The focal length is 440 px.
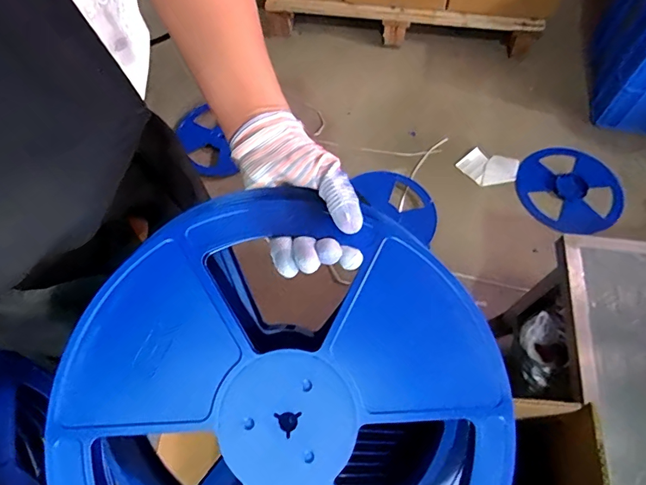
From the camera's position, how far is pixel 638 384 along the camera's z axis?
72.0 centimetres

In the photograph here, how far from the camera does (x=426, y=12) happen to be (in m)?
1.47

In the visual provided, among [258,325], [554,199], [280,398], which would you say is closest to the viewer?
[280,398]

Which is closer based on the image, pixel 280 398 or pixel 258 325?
pixel 280 398

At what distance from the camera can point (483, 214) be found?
4.459 ft

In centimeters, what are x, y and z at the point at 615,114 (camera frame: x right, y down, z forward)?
(97.5, -42.7, 145.1)

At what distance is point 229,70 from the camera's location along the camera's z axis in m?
0.35

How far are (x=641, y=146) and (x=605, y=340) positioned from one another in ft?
2.97

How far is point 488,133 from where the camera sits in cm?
155.0

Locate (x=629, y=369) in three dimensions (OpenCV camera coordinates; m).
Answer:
(0.512, 0.212, 0.727)

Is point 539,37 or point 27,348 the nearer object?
point 27,348

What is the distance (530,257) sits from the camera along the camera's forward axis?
1255 millimetres

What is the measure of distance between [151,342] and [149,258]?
63mm

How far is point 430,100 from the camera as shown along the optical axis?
1581 mm

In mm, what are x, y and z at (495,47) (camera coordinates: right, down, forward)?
(623, -704, 1574)

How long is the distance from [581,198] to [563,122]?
309mm

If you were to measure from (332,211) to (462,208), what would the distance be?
1.15 metres

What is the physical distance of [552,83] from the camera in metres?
1.50

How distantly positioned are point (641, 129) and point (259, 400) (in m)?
1.61

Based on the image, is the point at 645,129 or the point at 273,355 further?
the point at 645,129

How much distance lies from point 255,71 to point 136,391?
26.5 centimetres

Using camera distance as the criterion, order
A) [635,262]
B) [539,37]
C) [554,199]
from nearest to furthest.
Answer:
[635,262]
[554,199]
[539,37]

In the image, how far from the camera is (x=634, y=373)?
72.2 cm
